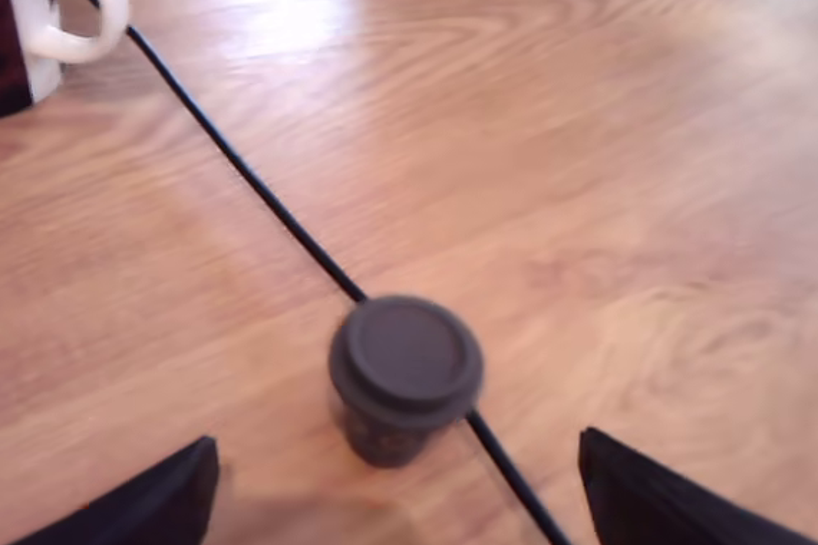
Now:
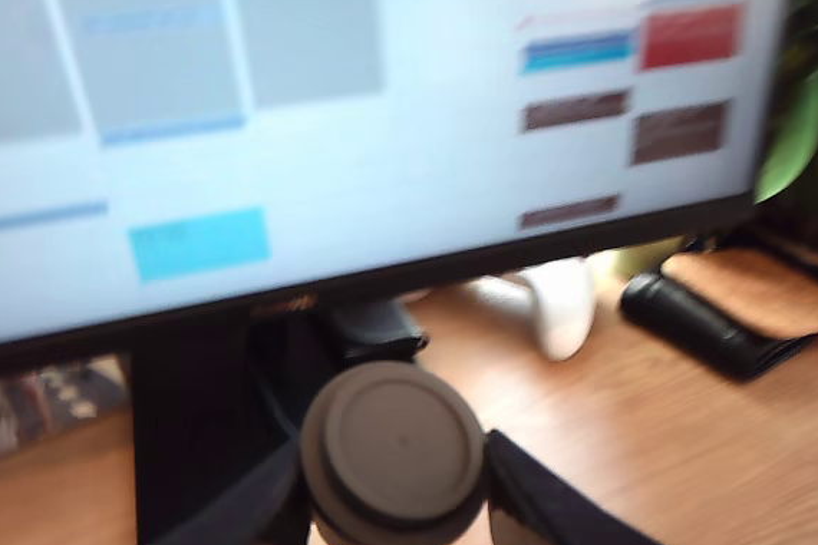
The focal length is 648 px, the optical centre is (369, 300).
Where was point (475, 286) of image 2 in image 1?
out of view
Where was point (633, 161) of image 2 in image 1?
out of view
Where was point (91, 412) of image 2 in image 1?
out of view
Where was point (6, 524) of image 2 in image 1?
out of view
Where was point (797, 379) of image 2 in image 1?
out of view
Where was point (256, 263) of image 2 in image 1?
out of view
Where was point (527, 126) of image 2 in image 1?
out of view
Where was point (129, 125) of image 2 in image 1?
out of view
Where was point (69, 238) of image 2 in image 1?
out of view
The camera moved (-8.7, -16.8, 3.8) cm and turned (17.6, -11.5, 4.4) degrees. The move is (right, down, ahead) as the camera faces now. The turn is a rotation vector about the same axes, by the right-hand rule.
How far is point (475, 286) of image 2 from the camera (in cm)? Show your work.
Match in image 1: out of view, so can't triangulate
Estimated depth ≈ 51.6 cm
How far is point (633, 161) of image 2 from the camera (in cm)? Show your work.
Match in image 1: out of view, so can't triangulate
Estimated depth ≈ 33.8 cm
